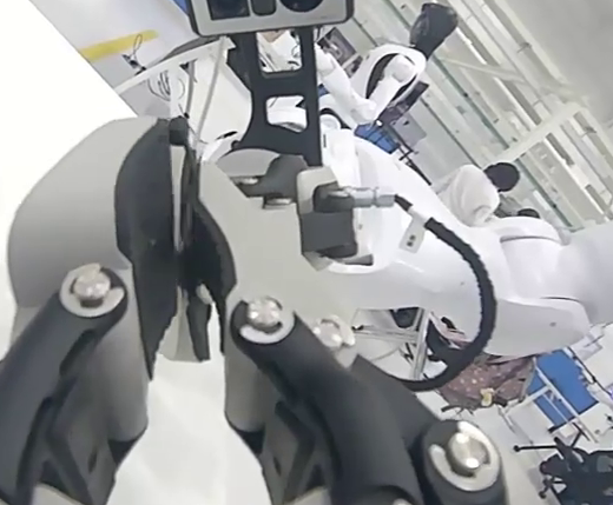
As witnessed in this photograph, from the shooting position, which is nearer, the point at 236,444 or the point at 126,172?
the point at 126,172

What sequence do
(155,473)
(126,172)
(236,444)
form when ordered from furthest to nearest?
(236,444)
(155,473)
(126,172)

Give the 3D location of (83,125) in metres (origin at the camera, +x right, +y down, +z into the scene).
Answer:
(-0.232, -0.132, 0.557)

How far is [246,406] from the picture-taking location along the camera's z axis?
9.3 centimetres

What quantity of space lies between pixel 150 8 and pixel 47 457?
16.940 ft

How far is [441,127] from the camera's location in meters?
6.116

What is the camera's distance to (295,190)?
0.688 ft

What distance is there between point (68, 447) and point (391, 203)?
0.258 meters

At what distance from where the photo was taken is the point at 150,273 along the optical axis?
11.2 cm

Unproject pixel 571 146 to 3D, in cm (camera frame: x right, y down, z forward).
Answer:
(269.1, -111.3, 633.0)

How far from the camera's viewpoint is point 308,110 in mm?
276

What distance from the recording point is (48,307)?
83mm

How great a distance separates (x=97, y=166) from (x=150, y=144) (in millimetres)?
15

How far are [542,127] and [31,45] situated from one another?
21.000ft

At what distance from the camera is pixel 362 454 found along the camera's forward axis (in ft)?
0.252

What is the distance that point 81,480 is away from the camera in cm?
8.1

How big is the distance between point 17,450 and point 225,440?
1.228ft

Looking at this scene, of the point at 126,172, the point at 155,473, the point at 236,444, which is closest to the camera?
the point at 126,172

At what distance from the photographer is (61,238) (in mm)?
92

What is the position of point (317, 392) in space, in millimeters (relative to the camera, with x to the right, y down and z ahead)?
(1, 19, 83)

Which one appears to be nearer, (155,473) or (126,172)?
(126,172)

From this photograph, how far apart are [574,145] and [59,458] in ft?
22.695
